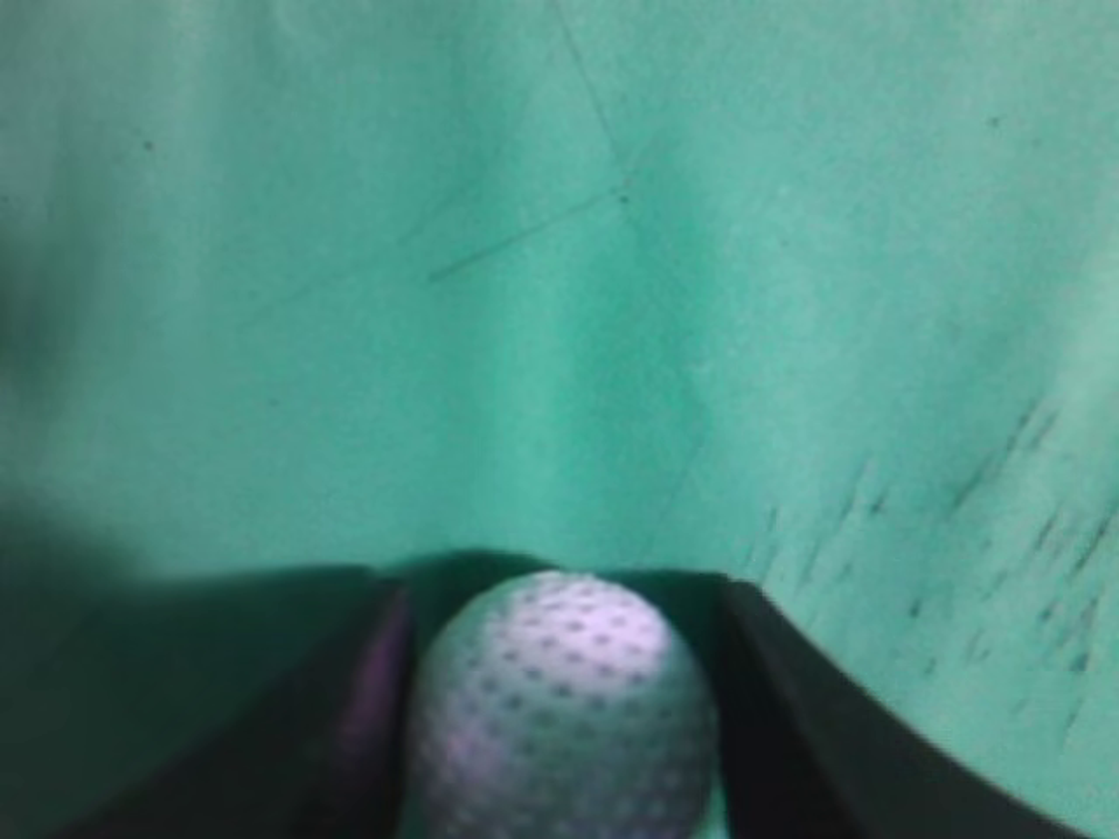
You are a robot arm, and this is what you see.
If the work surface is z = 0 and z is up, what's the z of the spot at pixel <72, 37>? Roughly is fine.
~0.00 m
